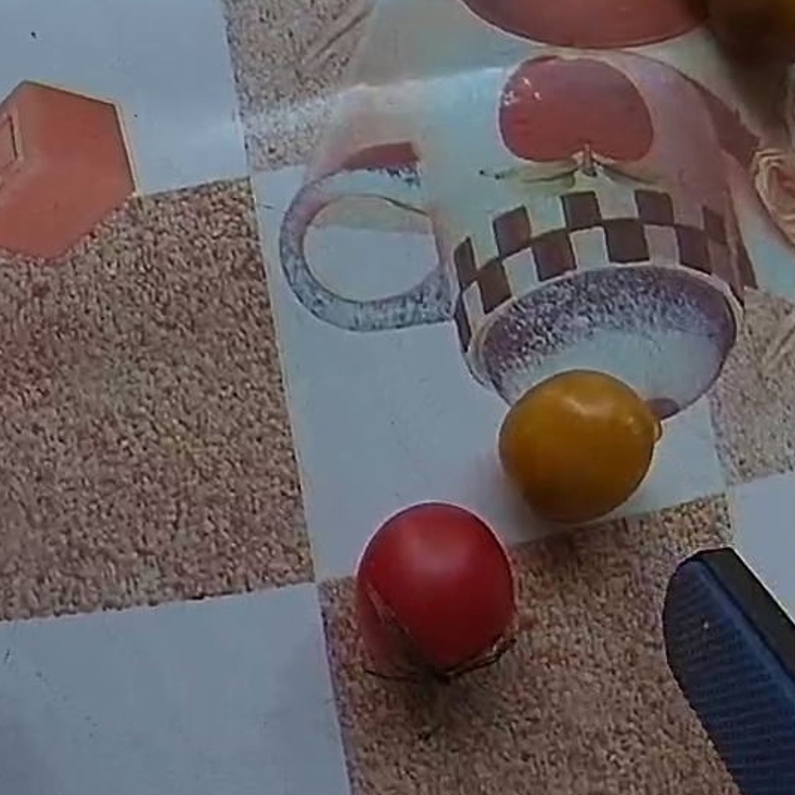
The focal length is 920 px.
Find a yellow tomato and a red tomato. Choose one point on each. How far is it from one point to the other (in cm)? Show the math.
Yellow tomato: at (575, 447), depth ≈ 11.7 cm
Red tomato: at (436, 588), depth ≈ 11.2 cm
Offset in the image plane ≈ 2.6 cm
Depth offset = 11.7 − 11.2 = 0.5 cm
Distance = √(offset in the image plane² + depth offset²) = √(2.6² + 0.5²) = 2.6 cm
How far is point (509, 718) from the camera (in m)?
0.124
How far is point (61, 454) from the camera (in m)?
0.138
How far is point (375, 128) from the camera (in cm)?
14.7
